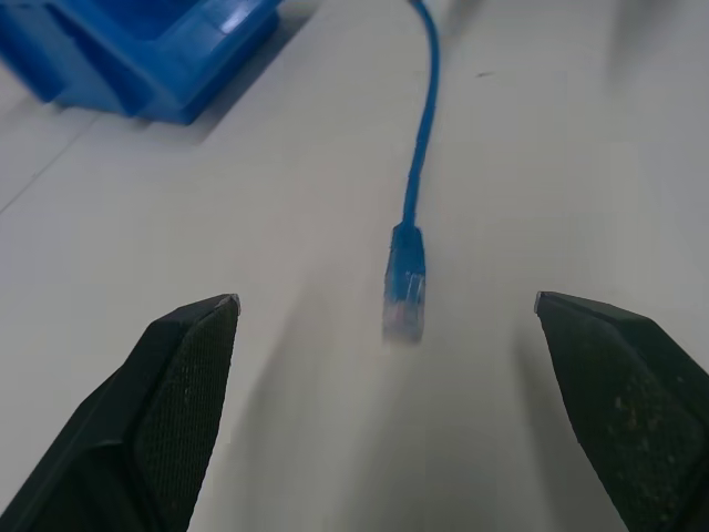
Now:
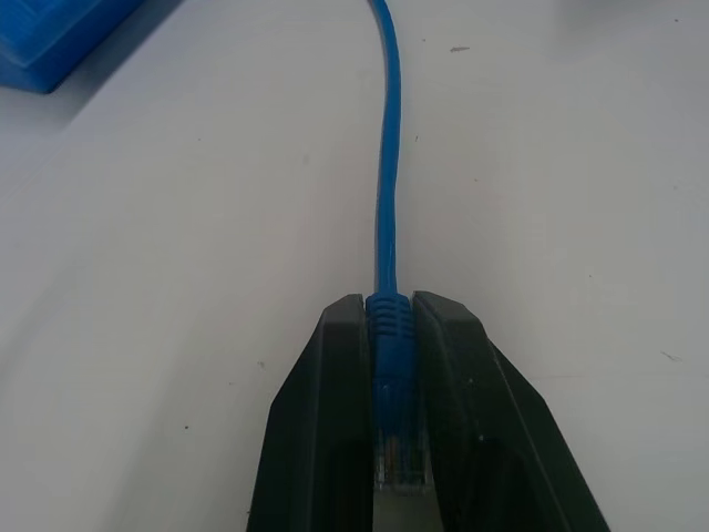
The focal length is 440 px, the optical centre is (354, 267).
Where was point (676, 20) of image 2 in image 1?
[687, 35]
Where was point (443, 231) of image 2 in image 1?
[456, 212]
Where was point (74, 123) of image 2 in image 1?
[202, 146]
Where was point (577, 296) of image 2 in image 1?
[557, 259]
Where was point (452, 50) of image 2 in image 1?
[481, 76]
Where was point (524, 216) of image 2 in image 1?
[522, 200]
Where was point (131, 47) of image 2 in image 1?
[242, 90]
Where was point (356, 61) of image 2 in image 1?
[404, 90]
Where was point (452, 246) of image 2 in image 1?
[462, 223]
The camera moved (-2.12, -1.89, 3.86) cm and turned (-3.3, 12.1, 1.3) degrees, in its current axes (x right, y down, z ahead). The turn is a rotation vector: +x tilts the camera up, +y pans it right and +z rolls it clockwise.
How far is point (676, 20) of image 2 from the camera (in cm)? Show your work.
Same point in image 1: (687, 35)
Lens distortion: small
Without the rotation = (687, 35) rotated by (3.3, -12.1, -1.3) degrees = (562, 27)
Disparity in x = 562 − 676 = -114 px
Pixels from centre = 562 − 354 = 208 px
Depth = (focal length × move right − pixels from centre × move ahead) / disparity = (440 × (-2.12) − 208 × 3.86) / (-114) = (-932.8 − 802.88) / (-114) = -1735.68 / (-114) = 15.2 cm
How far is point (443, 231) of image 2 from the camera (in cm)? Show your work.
Same point in image 1: (456, 212)
Lens distortion: small
Without the rotation = (456, 212) rotated by (3.3, -12.1, -1.3) degrees = (360, 186)
Disparity in x = 360 − 443 = -83 px
Pixels from centre = 360 − 354 = 6 px
Depth = (focal length × move right − pixels from centre × move ahead) / disparity = (440 × (-2.12) − 6 × 3.86) / (-83) = (-932.8 − 23.16) / (-83) = -955.96 / (-83) = 11.5 cm
